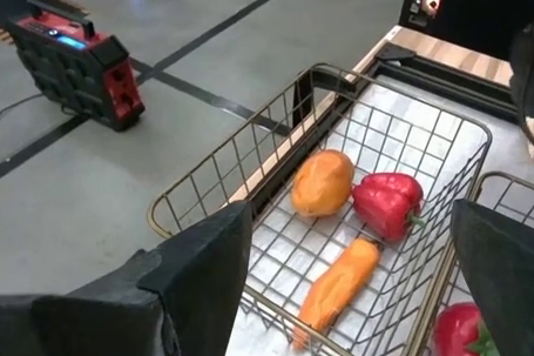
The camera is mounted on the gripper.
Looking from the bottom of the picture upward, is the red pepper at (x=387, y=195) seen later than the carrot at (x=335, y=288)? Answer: yes
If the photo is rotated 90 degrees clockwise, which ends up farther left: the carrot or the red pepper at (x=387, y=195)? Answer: the carrot
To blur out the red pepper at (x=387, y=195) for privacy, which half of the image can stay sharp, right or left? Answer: left
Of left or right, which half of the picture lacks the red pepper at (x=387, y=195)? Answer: left
